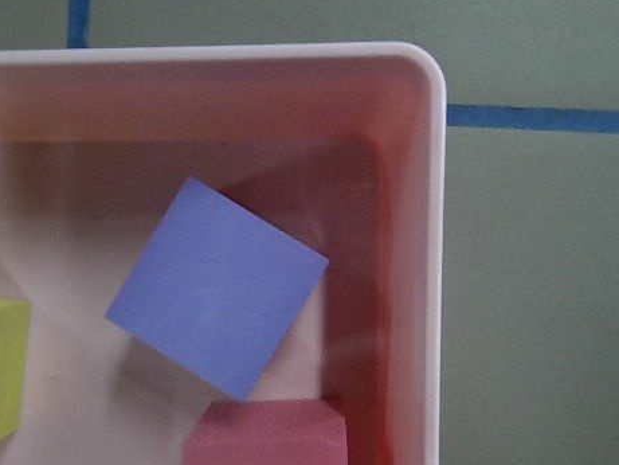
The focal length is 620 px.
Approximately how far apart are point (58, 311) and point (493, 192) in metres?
0.209

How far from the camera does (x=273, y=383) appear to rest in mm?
285

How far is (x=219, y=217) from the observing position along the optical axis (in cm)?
22.7

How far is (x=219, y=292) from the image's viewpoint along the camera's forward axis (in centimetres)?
22.6

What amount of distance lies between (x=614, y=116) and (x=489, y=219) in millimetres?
72

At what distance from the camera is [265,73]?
19.8 cm

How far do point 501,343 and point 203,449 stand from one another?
143mm

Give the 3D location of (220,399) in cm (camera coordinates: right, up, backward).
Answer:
(-4.1, -7.8, -28.6)

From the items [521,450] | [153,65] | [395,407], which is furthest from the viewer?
[521,450]

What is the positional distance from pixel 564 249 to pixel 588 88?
7.3 centimetres

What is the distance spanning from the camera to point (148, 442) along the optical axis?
286 mm

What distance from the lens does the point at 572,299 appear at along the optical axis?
283 mm

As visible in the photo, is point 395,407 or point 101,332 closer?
point 395,407

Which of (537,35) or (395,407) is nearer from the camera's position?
(395,407)

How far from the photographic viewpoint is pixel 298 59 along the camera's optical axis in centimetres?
18.6

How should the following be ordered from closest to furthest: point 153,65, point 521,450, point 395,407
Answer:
point 153,65
point 395,407
point 521,450

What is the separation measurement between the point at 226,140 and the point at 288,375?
4.42 inches

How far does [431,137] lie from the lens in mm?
184

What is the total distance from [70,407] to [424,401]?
0.182 metres

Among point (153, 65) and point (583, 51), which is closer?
point (153, 65)

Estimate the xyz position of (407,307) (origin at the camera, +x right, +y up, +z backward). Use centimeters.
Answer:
(3.5, -2.7, -22.4)

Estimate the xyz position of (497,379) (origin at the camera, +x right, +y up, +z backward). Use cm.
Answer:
(8.6, -6.7, -28.3)

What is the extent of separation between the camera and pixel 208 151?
0.944 feet
